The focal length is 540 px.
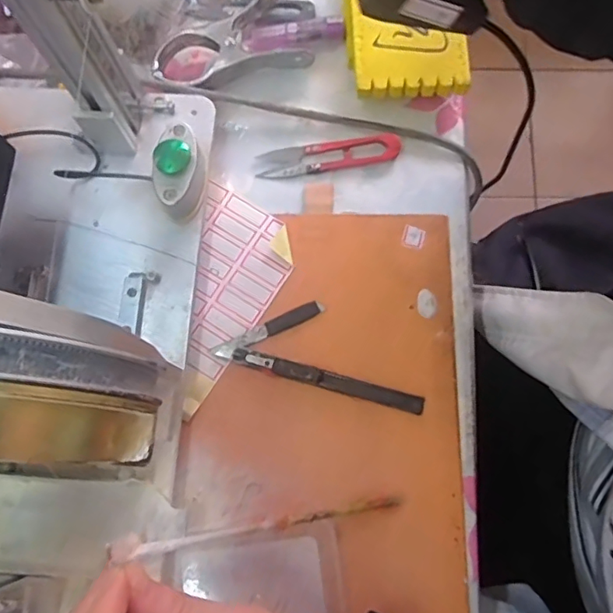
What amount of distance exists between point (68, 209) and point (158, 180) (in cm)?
7.5

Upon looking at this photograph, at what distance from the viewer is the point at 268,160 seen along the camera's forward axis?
399 millimetres

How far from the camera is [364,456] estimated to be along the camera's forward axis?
336 mm

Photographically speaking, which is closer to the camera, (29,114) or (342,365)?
(342,365)

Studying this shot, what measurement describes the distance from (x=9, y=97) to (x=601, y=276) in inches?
19.34

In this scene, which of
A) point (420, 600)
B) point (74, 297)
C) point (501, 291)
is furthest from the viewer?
point (501, 291)

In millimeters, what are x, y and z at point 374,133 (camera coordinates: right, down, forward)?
(49, -125, 395)

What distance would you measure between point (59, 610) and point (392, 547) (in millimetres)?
193

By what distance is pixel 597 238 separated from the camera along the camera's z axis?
47.3 cm

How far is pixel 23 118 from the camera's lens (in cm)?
41.0

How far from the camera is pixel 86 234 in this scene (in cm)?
37.0

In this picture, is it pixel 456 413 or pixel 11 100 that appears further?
pixel 11 100

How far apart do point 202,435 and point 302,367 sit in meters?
0.078

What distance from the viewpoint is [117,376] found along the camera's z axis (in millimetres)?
193

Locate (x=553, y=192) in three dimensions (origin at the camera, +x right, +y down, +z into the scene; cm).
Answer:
(51.3, -23.7, 111.3)

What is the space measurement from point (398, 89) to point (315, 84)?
0.068 m

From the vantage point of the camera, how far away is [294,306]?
36.6 centimetres

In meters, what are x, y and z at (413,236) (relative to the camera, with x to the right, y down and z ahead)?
(0.076, -0.049, 0.379)

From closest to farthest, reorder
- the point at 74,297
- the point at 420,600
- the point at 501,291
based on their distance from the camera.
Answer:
1. the point at 420,600
2. the point at 74,297
3. the point at 501,291

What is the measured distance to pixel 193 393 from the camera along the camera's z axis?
35.6cm

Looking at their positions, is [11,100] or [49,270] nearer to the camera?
[49,270]

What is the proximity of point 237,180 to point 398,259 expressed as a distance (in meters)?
0.130

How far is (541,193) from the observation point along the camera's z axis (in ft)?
3.669
